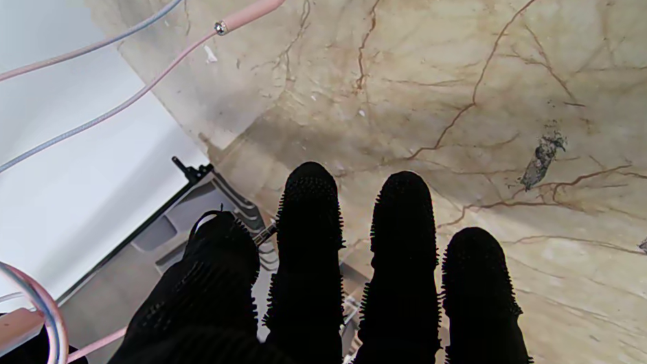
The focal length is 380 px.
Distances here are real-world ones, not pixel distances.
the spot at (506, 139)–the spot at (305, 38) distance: 5.3 in
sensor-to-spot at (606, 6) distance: 4.7 in
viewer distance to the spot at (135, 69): 27.4 in
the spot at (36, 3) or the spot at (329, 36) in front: The spot at (329, 36)
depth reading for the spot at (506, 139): 7.3 in
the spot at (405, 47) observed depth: 7.5 in
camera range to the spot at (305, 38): 9.6 in
